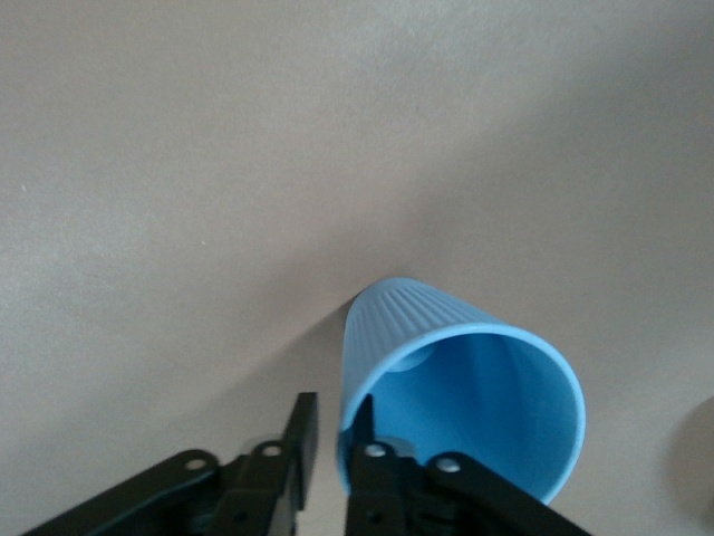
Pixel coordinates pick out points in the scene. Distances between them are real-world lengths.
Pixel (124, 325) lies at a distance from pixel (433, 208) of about 16.7 cm.
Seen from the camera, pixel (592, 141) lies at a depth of 22.6 cm.
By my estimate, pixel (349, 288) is 22.8 cm from the camera.
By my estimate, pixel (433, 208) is 22.3 cm from the camera.
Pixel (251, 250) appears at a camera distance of 21.6 cm.
